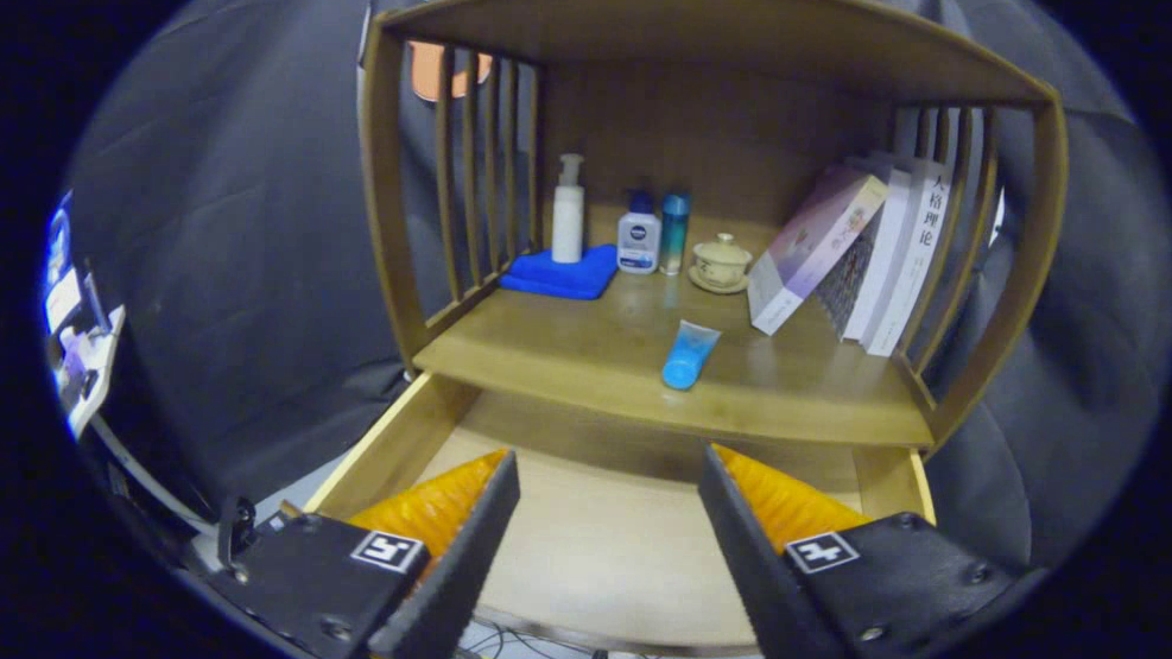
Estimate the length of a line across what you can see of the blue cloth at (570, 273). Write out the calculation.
Actual size ≈ 16.1 cm
Edges: (500, 280), (616, 270)
Size in pixels = √((616 − 500)² + (280 − 270)²) = 116 px
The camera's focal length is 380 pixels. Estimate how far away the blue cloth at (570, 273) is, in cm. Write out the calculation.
Distance = focal length × actual size ÷ size in pixels = 380 × 16.1 ÷ 116 = 52.7 cm
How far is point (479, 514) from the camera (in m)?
0.09
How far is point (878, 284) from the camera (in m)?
0.36
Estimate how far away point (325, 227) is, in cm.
88.5
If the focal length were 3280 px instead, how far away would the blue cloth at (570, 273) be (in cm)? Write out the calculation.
Distance = focal length × actual size ÷ size in pixels = 3280 × 16.1 ÷ 116 = 455.2 cm
